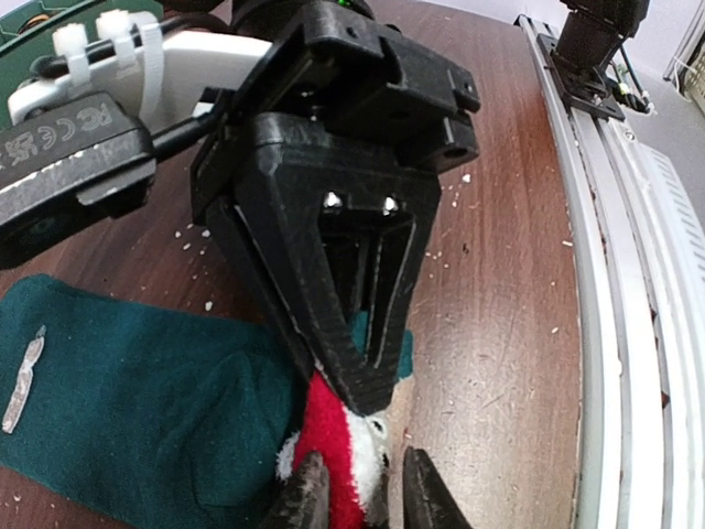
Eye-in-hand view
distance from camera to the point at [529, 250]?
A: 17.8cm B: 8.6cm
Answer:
A
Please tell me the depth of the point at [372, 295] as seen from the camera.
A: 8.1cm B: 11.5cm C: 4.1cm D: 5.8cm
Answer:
B
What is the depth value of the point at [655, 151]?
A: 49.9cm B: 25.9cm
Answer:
B
